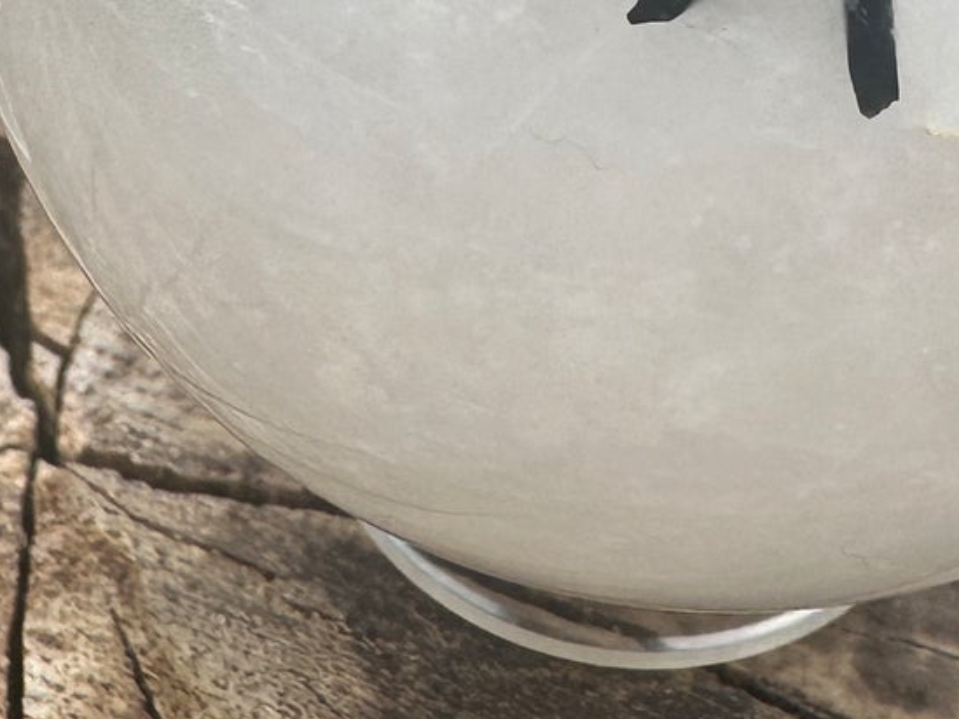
**Question:** How far away does the clear acrylic sphere stand at (596, 622) sit from the point where this was shot in cm? Leave out the unit.
**Answer:** 21.4

**Question:** Depth reading at the point at (413, 341) in cm? Leave out the unit.
**Answer:** 17.5

**Question:** When you look at this photo, can you tell me which of the two, the point at (745, 402) or the point at (413, 634), is positioned farther away from the camera that took it?
**Answer:** point at (413, 634)

**Question:** What distance separates the point at (16, 554) from the camera in cm? Leave out the unit.
**Answer:** 21.2

**Question:** What's the distance between the clear acrylic sphere stand at (596, 622) and the point at (413, 341) in cm? Leave out the unit.
**Answer:** 4.4

